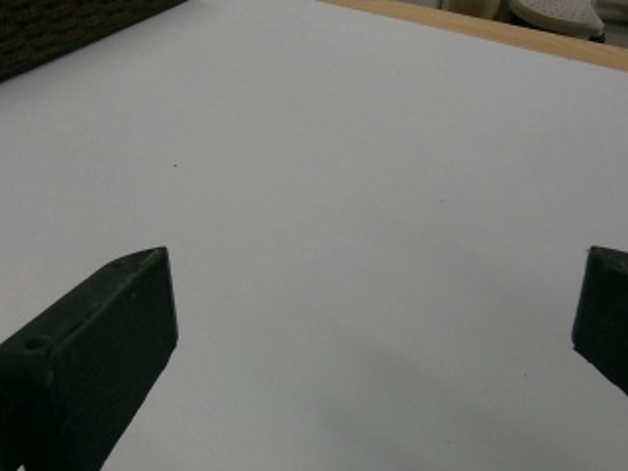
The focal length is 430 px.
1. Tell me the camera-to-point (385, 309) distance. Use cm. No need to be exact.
21 centimeters
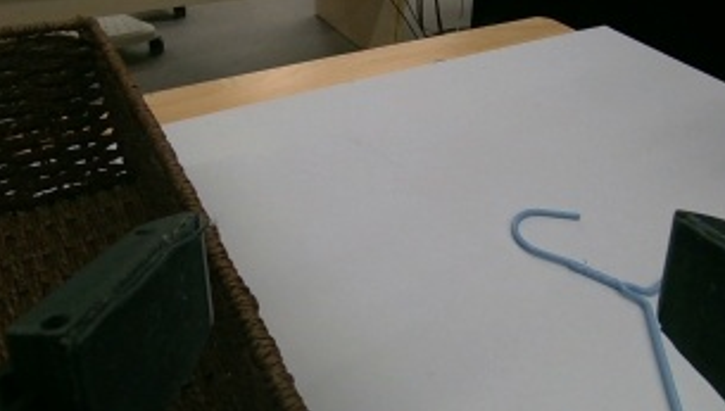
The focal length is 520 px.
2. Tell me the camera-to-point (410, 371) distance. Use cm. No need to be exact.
28 centimeters
